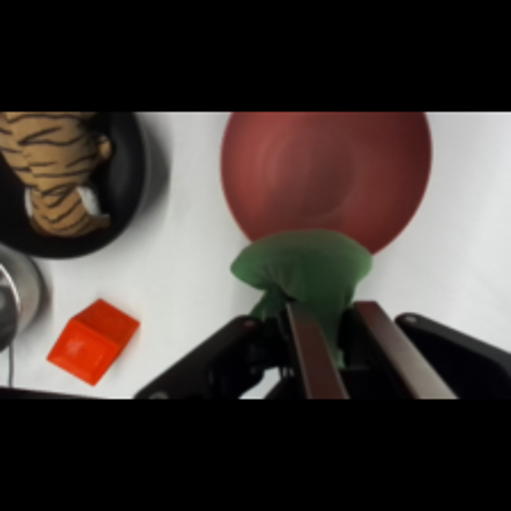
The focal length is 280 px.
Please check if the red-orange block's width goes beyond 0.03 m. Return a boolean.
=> true
